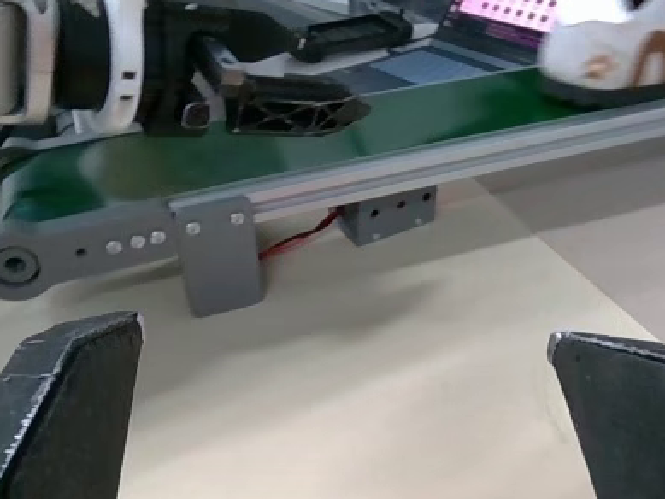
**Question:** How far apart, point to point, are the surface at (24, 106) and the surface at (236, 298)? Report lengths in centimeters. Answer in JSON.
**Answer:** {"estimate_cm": 14.8}

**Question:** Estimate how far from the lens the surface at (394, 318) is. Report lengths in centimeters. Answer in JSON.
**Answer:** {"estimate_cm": 36.7}

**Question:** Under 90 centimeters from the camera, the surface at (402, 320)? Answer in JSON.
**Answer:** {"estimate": true}

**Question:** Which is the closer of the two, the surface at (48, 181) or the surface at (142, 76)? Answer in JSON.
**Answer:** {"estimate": "surface at (142, 76)"}

